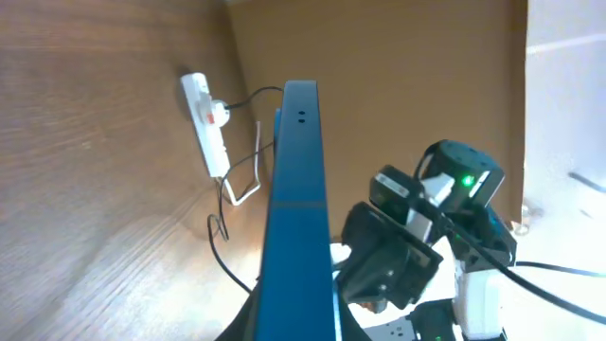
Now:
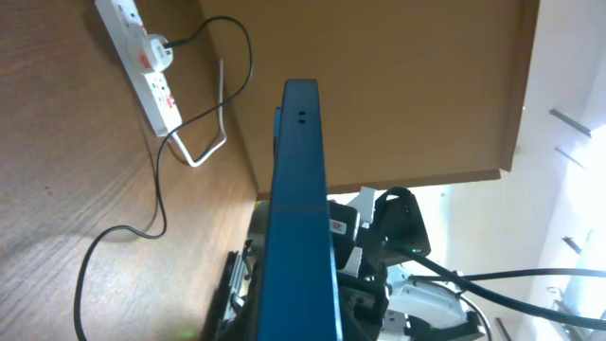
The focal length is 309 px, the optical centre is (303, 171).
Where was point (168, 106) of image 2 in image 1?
[221, 153]
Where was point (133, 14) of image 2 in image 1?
[204, 86]
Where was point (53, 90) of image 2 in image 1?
[153, 136]
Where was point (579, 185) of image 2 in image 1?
out of view
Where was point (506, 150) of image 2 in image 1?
[514, 202]
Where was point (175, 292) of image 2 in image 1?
[215, 309]
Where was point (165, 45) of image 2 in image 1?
[225, 108]
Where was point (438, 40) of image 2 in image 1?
[443, 106]
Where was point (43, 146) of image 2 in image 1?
[145, 173]
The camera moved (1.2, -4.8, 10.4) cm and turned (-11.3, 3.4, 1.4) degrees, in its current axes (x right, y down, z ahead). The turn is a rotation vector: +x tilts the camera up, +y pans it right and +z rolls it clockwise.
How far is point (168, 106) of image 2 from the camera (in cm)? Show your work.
Match in image 1: (221, 153)
Lens distortion: small
With the camera's turn undone = (221, 153) rotated by (11.3, -3.4, -1.4) degrees = (197, 92)
Disparity in x = 197 - 168 = 29 px
Pixels from centre = 197 - 303 = -106 px
Depth = (focal length * move right - pixels from centre * move ahead) / disparity = (309 * 1.2 - (-106) * 10.4) / 29 = (370.8 - (-1102.4)) / 29 = 1473.2 / 29 = 50.8 cm
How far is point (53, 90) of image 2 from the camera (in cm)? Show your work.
Match in image 1: (153, 136)
Lens distortion: small
With the camera's turn undone = (153, 136) rotated by (11.3, -3.4, -1.4) degrees = (121, 74)
Disparity in x = 121 - 53 = 68 px
Pixels from centre = 121 - 303 = -182 px
Depth = (focal length * move right - pixels from centre * move ahead) / disparity = (309 * 1.2 - (-182) * 10.4) / 68 = (370.8 - (-1892.8)) / 68 = 2263.6 / 68 = 33.3 cm
